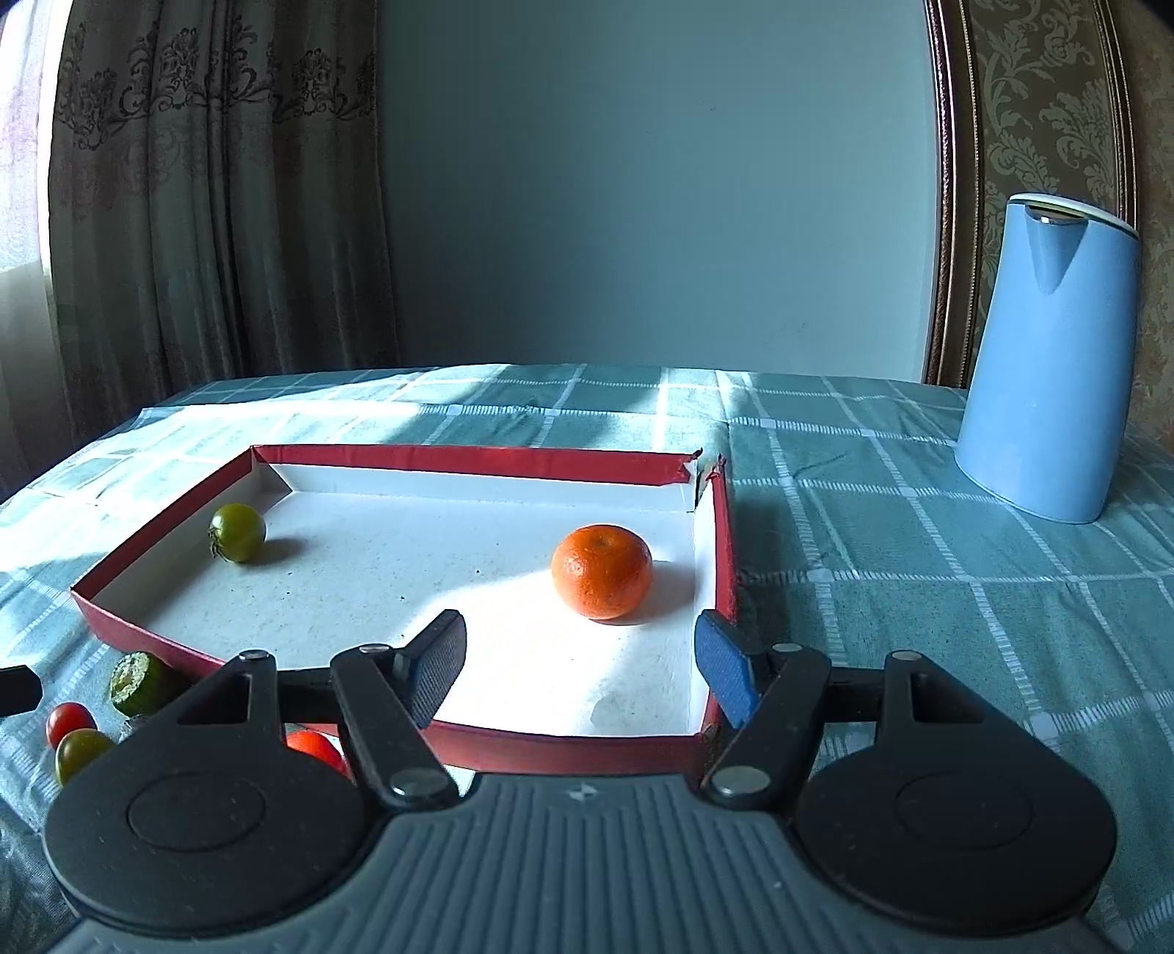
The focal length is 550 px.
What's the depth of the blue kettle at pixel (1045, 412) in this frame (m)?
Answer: 0.280
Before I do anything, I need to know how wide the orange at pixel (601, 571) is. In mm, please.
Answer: 44
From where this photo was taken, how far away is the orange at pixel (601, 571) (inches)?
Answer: 8.9
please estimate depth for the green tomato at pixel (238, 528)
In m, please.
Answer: 0.267
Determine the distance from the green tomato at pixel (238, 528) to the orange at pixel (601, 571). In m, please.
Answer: 0.205
